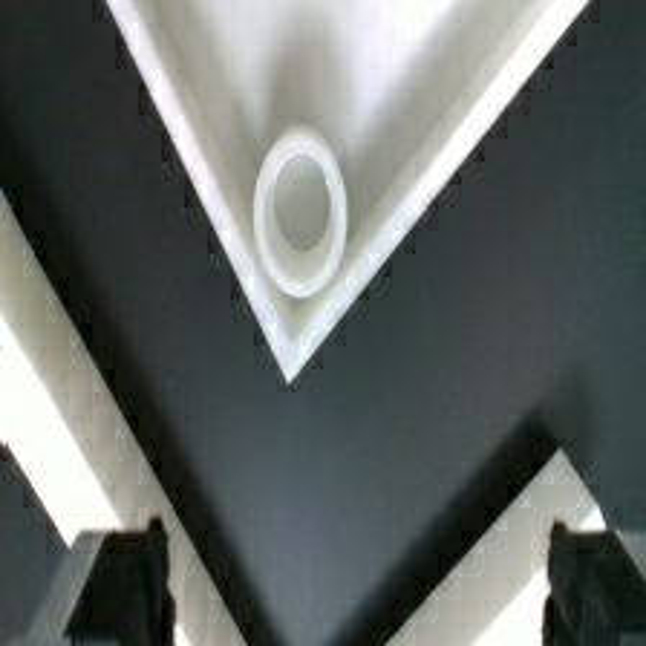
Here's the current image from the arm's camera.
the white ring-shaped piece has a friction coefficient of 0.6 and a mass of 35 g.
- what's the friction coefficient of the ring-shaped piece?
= its friction coefficient is 0.6.
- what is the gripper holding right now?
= nothing that i can see
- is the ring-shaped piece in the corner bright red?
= no, the ring-shaped piece is white.
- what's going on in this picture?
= a gripper's dark fingers are at the bottom edge over a dark surface, with a white ring-shaped piece sitting in the corner of a white v-shaped thing and more white pieces lower down.
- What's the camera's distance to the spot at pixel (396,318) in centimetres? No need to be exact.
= 19
